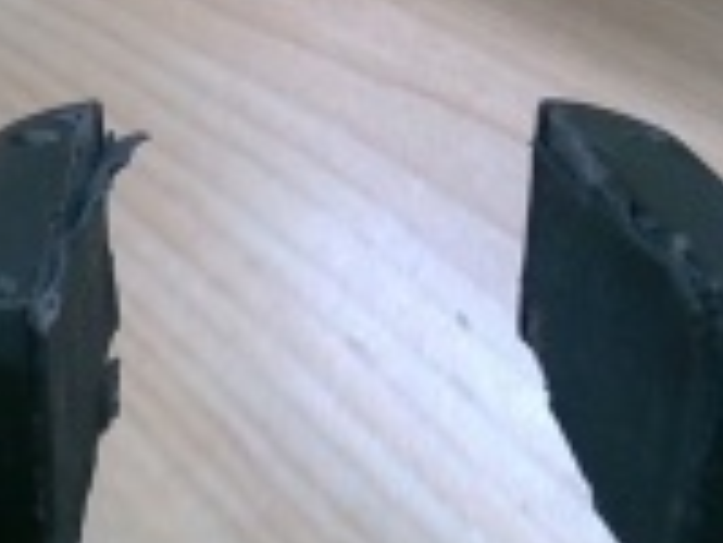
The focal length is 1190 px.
Question: How far would I have to move to get from point (x=682, y=181) to point (x=573, y=523) in a straight line (cm)?
Answer: roughly 9.6cm

Question: Looking at this photo, is point (x=573, y=523) farther from the camera than point (x=67, y=241)?
Answer: yes

Question: What's the difference between how far point (x=149, y=149) is and how far point (x=247, y=529) is from the camera (cm)?
Answer: roughly 3.8cm

